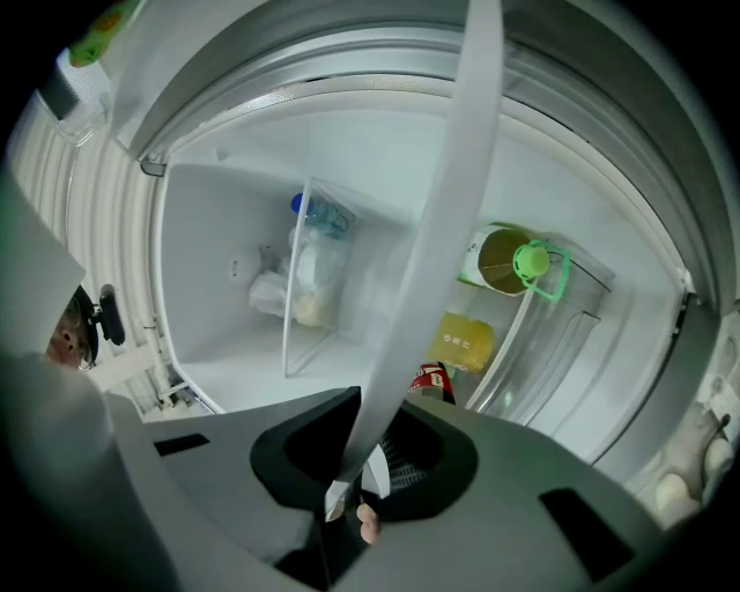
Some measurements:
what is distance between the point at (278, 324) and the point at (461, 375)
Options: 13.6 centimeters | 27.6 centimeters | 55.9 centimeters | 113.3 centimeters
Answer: 55.9 centimeters
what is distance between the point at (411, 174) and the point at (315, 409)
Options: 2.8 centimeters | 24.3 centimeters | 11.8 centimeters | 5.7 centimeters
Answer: 24.3 centimeters
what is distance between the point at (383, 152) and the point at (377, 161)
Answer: 2.3 centimeters
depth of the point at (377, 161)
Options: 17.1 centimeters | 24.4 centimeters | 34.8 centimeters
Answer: 17.1 centimeters
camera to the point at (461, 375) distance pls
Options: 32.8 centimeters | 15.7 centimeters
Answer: 32.8 centimeters
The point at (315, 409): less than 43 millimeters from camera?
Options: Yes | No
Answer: No
